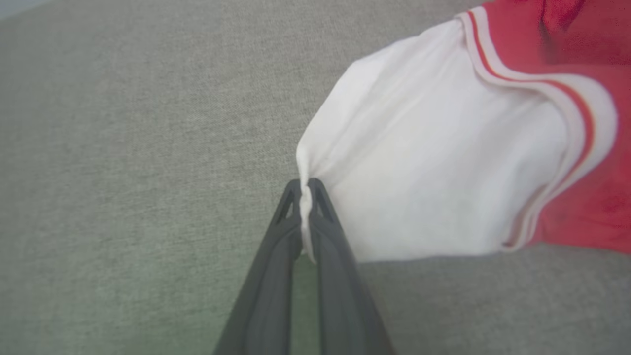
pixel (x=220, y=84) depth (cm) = 14
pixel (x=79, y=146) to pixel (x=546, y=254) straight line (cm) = 24
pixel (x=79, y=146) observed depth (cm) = 13
